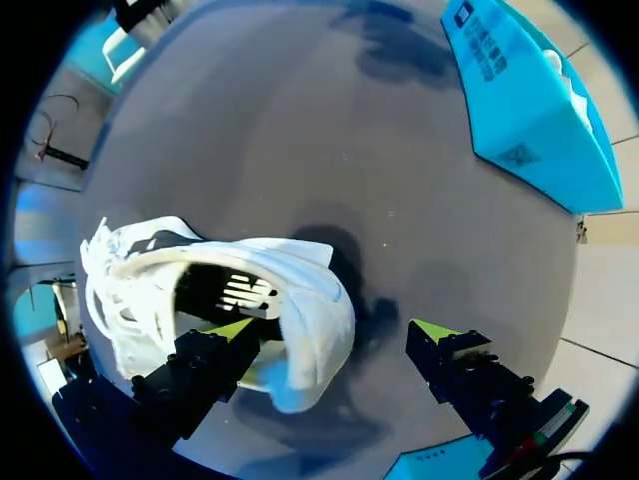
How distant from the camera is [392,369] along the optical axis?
176 millimetres

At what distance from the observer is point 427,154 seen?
0.177 metres

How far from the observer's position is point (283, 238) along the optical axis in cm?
17.2

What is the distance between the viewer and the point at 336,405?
17.4cm

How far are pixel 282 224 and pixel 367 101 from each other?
150 millimetres

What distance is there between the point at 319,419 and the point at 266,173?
259 millimetres

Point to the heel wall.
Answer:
(324, 315)

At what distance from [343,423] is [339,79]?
0.379 m

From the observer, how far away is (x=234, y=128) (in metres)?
0.170

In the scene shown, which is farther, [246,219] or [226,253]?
[246,219]

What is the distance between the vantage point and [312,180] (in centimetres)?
17.3

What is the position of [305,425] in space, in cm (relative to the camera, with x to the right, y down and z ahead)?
(-3.3, 20.4, 17.3)

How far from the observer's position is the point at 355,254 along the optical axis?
0.175 m

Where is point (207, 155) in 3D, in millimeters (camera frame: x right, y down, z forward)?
(-127, -91, 169)

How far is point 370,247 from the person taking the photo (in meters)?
0.175

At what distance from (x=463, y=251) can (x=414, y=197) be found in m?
0.074

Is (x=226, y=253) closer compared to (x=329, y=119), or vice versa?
(x=226, y=253)
